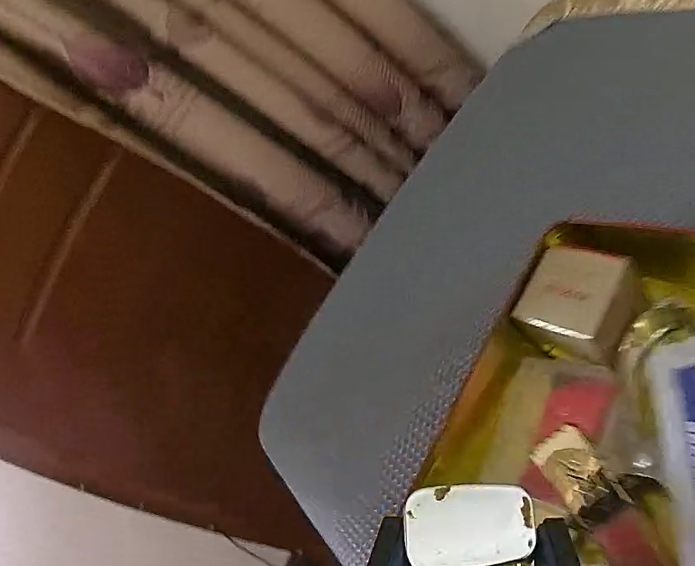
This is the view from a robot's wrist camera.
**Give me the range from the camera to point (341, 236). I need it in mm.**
Somewhere near 823 millimeters.

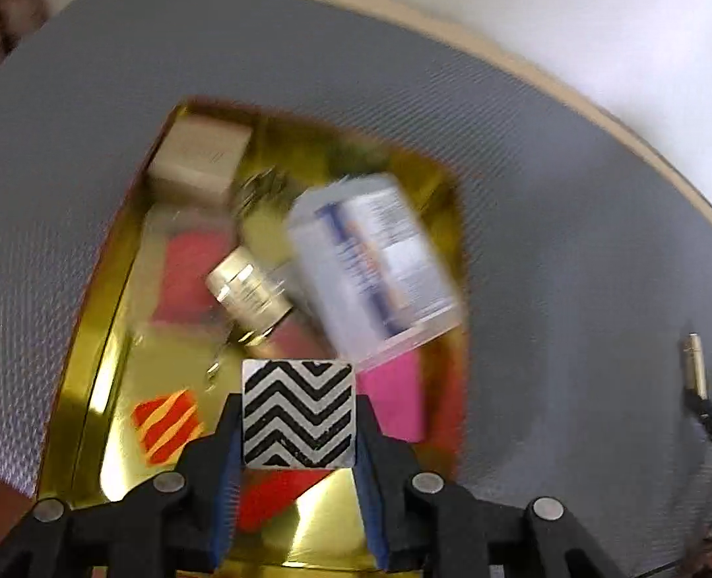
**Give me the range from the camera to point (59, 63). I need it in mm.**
Somewhere near 265 millimeters.

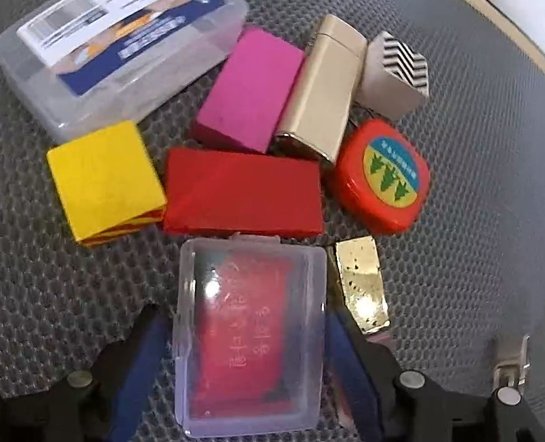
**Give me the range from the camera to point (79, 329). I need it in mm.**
Somewhere near 113 millimeters.

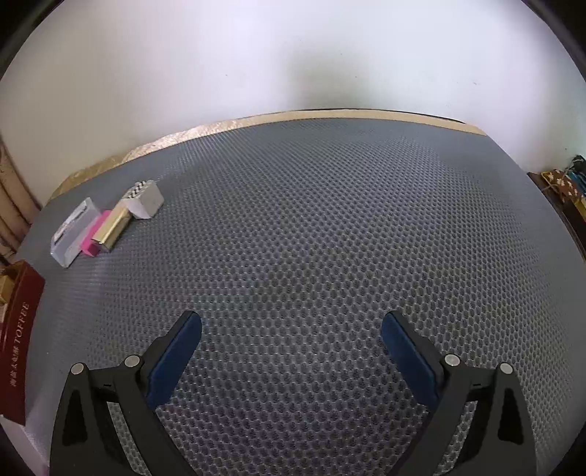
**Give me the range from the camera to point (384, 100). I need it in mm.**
Somewhere near 333 millimeters.

